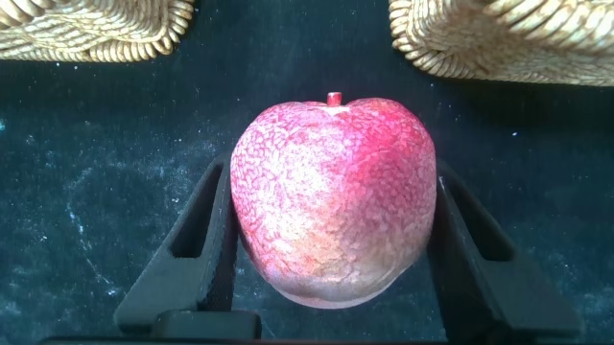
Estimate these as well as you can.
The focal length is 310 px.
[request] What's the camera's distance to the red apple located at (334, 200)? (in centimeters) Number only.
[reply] 7.9
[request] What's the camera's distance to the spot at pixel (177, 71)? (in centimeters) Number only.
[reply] 12.9
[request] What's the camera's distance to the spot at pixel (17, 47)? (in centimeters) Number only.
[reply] 11.7
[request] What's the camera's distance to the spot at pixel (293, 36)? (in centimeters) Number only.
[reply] 12.5
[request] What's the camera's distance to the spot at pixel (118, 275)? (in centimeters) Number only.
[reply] 15.2
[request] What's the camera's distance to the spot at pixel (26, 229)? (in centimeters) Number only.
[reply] 14.8
